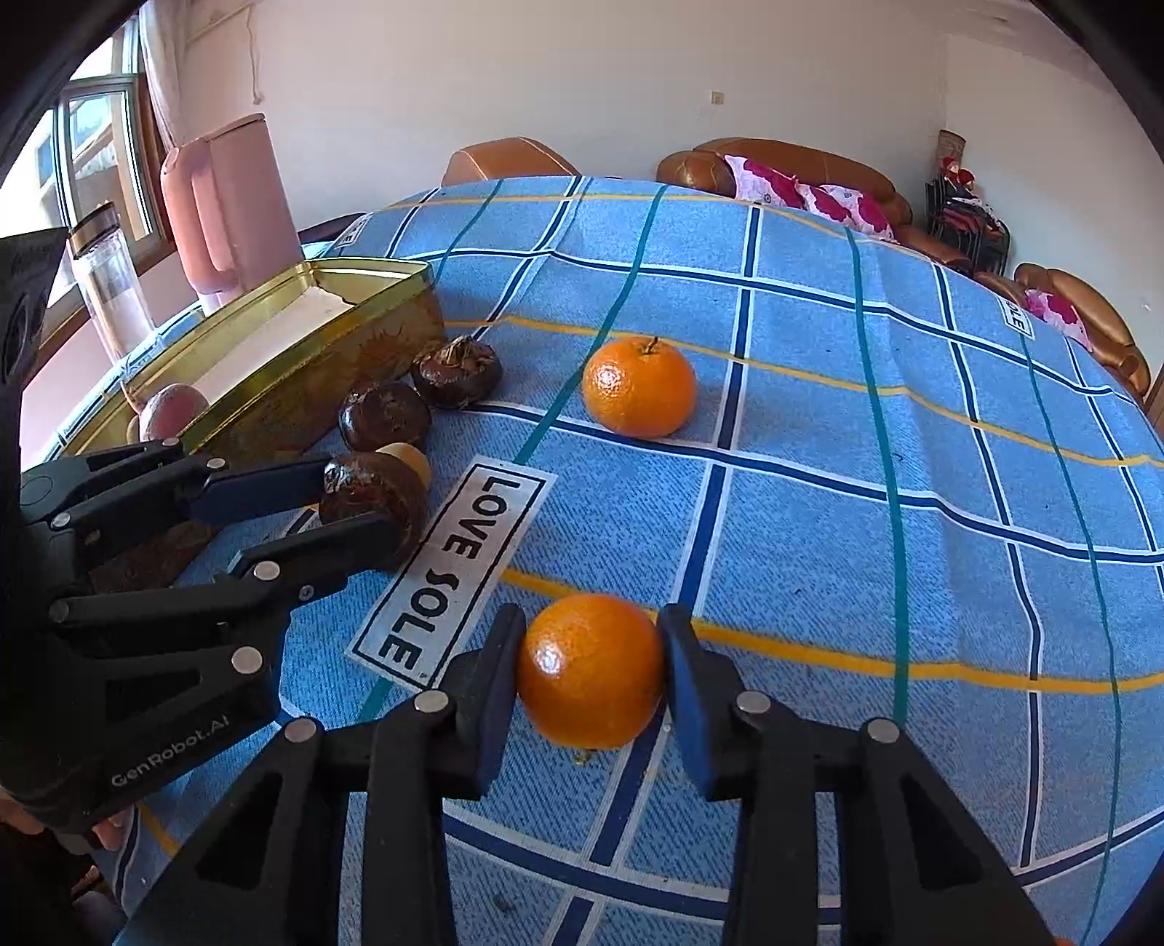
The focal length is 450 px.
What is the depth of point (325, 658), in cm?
12.2
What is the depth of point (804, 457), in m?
0.17
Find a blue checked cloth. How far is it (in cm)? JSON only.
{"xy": [907, 503], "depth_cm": 15.4}
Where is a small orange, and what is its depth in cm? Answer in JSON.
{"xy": [591, 652], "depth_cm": 9.2}
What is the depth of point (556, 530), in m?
0.16
